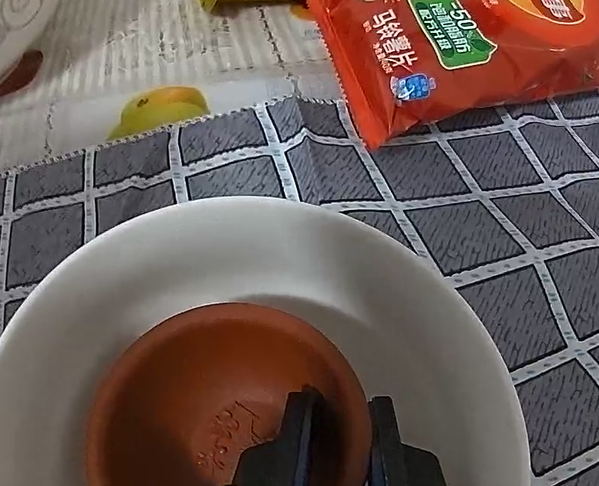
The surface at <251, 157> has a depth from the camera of 191 millimetres.
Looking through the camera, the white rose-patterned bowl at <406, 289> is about 108 millimetres away.
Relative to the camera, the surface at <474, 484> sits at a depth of 86 millimetres.
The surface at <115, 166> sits 192 millimetres from the camera.
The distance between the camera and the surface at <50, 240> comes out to 173 millimetres.
